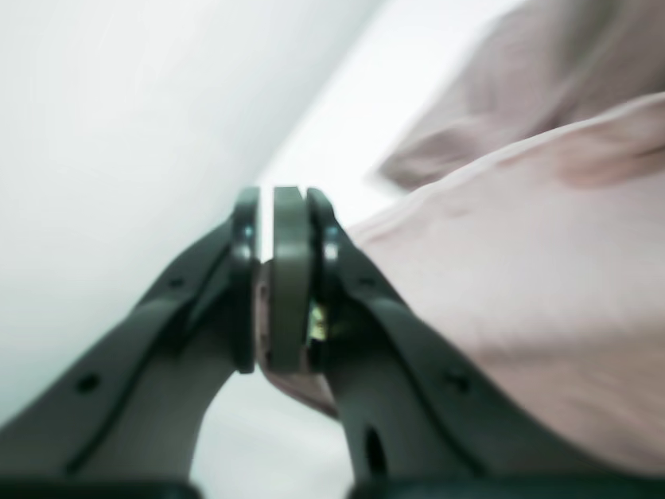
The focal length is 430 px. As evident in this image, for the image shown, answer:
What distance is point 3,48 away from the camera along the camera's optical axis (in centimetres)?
33.6

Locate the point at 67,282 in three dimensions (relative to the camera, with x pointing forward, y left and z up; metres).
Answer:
(0.438, 0.288, -0.037)

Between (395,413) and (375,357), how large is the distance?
10 millimetres

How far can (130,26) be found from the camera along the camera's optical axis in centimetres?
38.3

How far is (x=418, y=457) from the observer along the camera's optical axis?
0.214 ft

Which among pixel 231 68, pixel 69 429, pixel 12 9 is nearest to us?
pixel 69 429

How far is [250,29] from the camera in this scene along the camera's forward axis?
0.446 m

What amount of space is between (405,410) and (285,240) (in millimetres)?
43

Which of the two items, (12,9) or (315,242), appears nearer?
(315,242)

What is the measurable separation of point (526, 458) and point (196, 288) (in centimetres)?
5.9

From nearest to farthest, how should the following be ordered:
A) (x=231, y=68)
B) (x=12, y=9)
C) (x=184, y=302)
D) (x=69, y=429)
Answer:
(x=69, y=429), (x=184, y=302), (x=12, y=9), (x=231, y=68)

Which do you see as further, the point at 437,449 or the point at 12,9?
the point at 12,9

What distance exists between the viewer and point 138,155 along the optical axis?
1.417 ft

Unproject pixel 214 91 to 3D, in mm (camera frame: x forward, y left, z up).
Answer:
(450, 128, 171)

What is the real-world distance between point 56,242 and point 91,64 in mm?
182

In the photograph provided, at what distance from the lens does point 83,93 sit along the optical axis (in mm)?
382

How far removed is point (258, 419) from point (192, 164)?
0.930ft

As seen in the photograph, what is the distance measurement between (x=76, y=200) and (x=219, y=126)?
0.559 ft

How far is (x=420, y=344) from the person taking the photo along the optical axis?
0.072 m

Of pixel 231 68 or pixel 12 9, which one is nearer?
pixel 12 9

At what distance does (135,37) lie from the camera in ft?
1.277

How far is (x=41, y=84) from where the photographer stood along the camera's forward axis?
14.22 inches

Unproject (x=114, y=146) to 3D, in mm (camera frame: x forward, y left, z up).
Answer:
(415, 223, 106)
